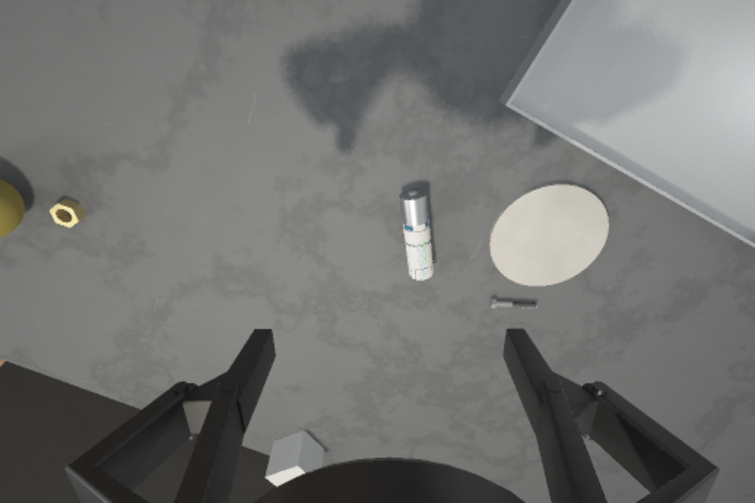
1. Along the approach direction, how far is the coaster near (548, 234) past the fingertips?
About 13.2 cm.
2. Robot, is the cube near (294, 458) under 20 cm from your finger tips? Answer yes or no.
No
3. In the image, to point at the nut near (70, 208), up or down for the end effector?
Direction: up.
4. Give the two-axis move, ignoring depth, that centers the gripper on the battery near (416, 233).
The offset is 1.9 cm to the right and 0.3 cm up.
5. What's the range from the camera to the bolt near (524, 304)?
I'd say 31.8 cm.
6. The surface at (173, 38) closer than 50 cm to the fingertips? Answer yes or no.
Yes
